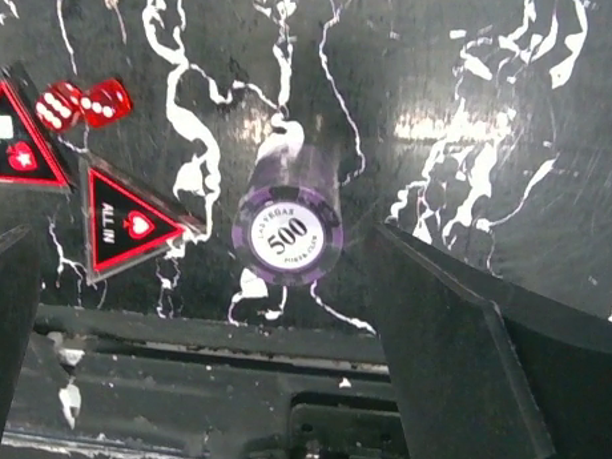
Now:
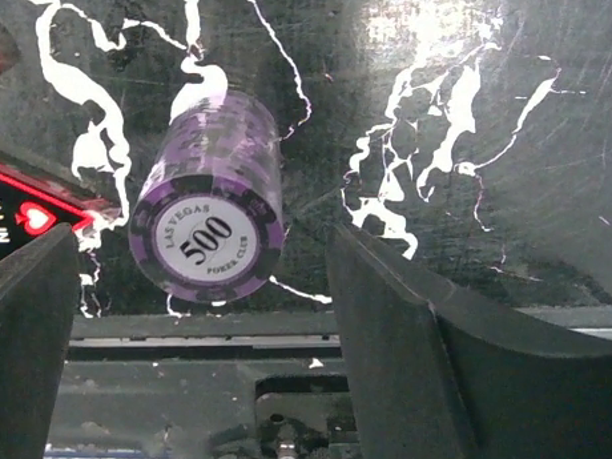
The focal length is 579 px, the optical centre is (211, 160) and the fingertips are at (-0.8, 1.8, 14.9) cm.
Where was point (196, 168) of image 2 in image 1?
[286, 183]
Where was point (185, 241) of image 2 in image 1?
[272, 235]
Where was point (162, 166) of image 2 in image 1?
[261, 182]
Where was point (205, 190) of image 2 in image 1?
[292, 198]
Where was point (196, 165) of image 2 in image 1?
[285, 182]
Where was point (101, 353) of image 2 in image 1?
[163, 354]
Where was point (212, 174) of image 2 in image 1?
[298, 187]
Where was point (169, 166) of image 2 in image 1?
[265, 182]
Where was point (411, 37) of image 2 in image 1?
[446, 117]
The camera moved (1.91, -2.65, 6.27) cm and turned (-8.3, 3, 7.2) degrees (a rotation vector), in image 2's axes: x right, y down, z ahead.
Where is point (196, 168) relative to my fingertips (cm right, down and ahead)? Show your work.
Same point in image 1: (286, 183)
Lens distortion: small
Corrected for the turn = (286, 183) rotated by (8.3, -3, -7.2) degrees = (253, 91)
Disparity in y = 91 − 168 = -77 px
Pixels from centre = 91 − 160 = -69 px
Depth = (focal length × move down − pixels from centre × move ahead) / disparity = (579 × (-2.65) − (-69) × 6.27) / (-77) = (-1534.35 − (-432.63)) / (-77) = -1101.72 / (-77) = 14.3 cm
Right of the camera = (x − centre x) × depth / focal length = (196 − 211) × 14.3 / 579 = -0.4 cm
Down from the camera = (y − centre y) × depth / focal length = (168 − 160) × 14.3 / 579 = 0.2 cm
From the fingertips = (right, down, depth) − fingertips = (-0.4, 0.2, 14.3) − (-0.8, 1.8, 14.9) = (0.4, -1.6, -0.6) cm
Between the fingers? maybe
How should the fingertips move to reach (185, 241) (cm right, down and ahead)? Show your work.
Same point in image 1: (272, 235)
Lens distortion: small
Corrected for the turn = (272, 235) rotated by (8.3, -3, -7.2) degrees = (245, 145)
Disparity in y = 145 − 241 = -96 px
Pixels from centre = 145 − 160 = -15 px
Depth = (focal length × move down − pixels from centre × move ahead) / disparity = (579 × (-2.65) − (-15) × 6.27) / (-96) = (-1534.35 − (-94.05)) / (-96) = -1440.3 / (-96) = 15.0 cm
Right of the camera = (x − centre x) × depth / focal length = (185 − 211) × 15.0 / 579 = -0.7 cm
Down from the camera = (y − centre y) × depth / focal length = (241 − 160) × 15.0 / 579 = 2.1 cm
From the fingertips = (right, down, depth) − fingertips = (-0.7, 2.1, 15.0) − (-0.8, 1.8, 14.9) = (0.1, 0.3, 0.1) cm
Between the fingers? yes
